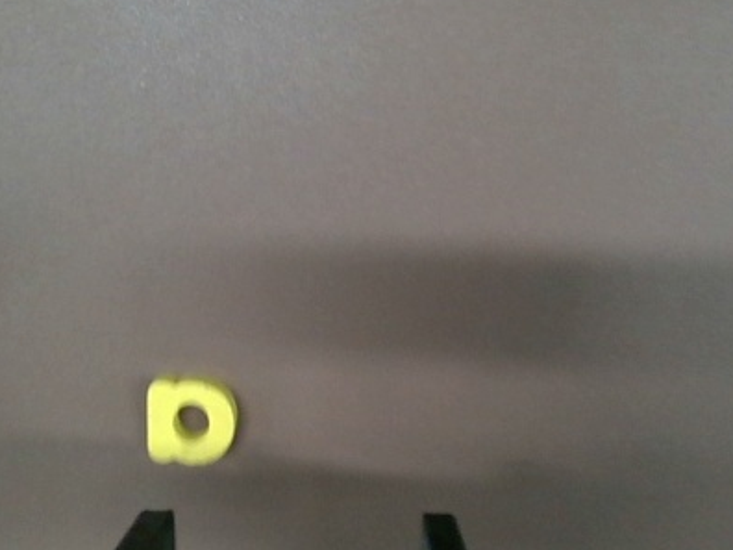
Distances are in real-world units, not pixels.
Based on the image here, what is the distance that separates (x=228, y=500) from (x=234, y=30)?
13.6 centimetres

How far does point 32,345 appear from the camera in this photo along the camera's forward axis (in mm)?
204

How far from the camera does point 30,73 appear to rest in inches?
7.53

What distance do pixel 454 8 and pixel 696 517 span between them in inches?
6.55

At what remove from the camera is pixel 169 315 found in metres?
0.20

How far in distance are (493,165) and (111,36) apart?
10.9 centimetres

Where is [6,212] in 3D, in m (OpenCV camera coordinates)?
(-0.101, -0.018, 0.197)

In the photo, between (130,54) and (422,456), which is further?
(422,456)

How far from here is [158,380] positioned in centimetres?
20.1

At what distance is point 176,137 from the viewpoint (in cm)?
19.5

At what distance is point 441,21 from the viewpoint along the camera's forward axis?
0.19 m

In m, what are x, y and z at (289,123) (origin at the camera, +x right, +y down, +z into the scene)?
(-0.021, -0.041, 0.195)

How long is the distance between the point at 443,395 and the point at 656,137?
3.67 inches

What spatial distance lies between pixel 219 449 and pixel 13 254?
8.0 centimetres

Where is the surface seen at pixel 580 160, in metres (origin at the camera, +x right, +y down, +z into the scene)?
(0.059, -0.032, 0.199)

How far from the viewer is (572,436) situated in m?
0.21

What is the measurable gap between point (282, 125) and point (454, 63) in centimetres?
4.9

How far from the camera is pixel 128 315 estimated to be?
203 millimetres

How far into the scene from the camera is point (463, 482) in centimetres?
21.5
